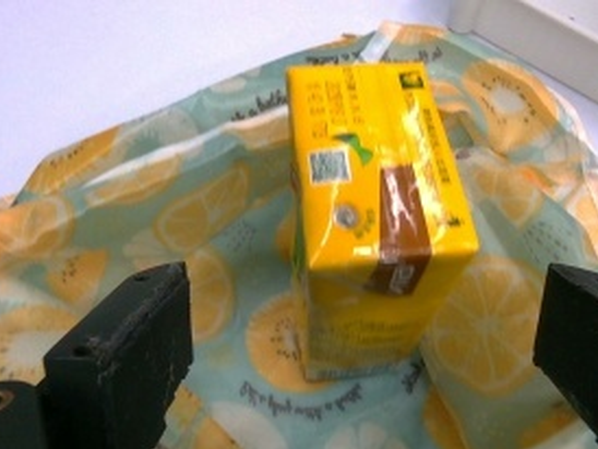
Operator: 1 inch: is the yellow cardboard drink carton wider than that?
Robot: yes
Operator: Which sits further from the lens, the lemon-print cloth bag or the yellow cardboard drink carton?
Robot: the lemon-print cloth bag
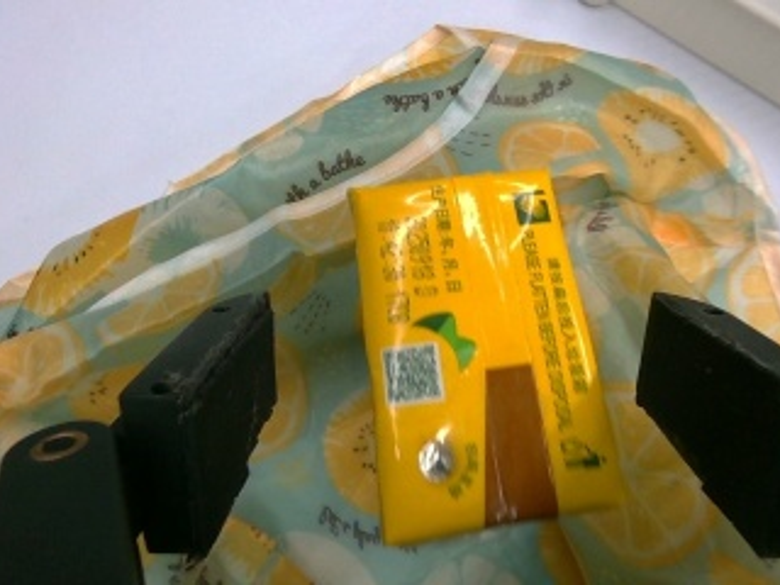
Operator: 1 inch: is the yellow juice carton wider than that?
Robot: yes
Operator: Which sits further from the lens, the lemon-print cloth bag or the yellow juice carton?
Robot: the lemon-print cloth bag
